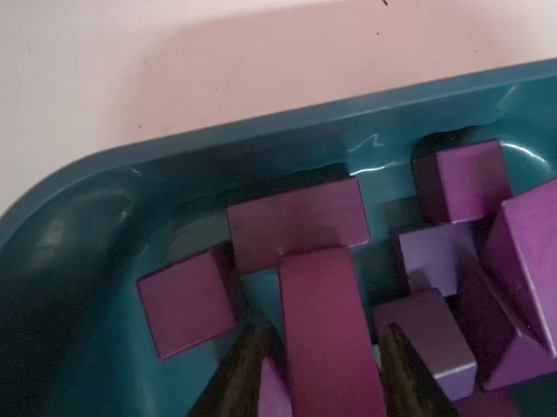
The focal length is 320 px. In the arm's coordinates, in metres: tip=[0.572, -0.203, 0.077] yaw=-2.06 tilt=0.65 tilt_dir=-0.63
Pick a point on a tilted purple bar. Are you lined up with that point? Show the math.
Tilted purple bar: at (322, 278)
Spot straight below the gripper: (315, 326)
Offset right in the image ≈ 0.003 m
Offset up in the image ≈ 0.015 m
Image right, in the arm's axes = (cos(yaw), sin(yaw)) = (cos(-2.06), sin(-2.06)) = (-0.470, -0.883)
Image up, in the arm's axes = (-sin(yaw), cos(yaw)) = (0.883, -0.470)
Move = offset right × image right + offset up × image up = 0.003 × (-0.470, -0.883) + 0.015 × (0.883, -0.470) = (0.012, -0.010) m
Target = tip + move = (0.572, -0.203) + (0.012, -0.010) = (0.584, -0.213) m
Distance to move = √(0.012² + (-0.010)²) = 0.016 m
Lined up (within 0.02 m)? 0.016 < 0.02, so yes
